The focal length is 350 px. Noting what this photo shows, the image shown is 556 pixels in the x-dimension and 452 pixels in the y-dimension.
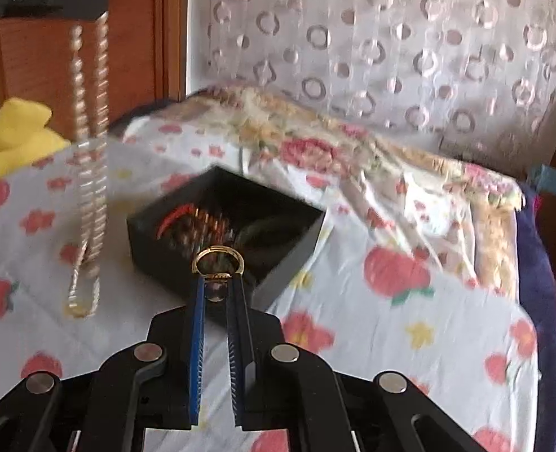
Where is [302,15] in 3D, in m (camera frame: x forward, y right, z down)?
(1.754, 0.189, -1.206)

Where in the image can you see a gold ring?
(217,260)

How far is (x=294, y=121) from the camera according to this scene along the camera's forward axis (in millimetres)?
1302

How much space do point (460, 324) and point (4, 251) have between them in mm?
469

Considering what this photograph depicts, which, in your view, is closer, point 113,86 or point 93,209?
point 93,209

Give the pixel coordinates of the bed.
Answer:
(415, 304)

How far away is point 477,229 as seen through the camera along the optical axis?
0.907 meters

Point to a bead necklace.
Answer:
(89, 169)

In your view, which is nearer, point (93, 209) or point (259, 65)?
point (93, 209)

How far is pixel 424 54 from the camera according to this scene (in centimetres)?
163.7

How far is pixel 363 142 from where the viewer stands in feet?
4.142

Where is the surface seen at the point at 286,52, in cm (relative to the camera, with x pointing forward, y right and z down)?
(192.5, 8.4, -104.3)

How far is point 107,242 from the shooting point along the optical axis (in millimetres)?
321

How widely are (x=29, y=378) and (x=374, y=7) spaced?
2.050 m

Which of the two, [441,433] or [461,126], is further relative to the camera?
[461,126]

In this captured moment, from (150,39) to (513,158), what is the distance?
1981mm

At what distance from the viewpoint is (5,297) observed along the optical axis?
0.785 feet

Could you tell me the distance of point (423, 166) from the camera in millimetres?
1171

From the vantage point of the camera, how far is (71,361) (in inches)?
8.49

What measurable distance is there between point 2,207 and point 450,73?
6.666ft

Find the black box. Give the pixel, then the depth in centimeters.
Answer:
(291, 264), 29.0 centimeters
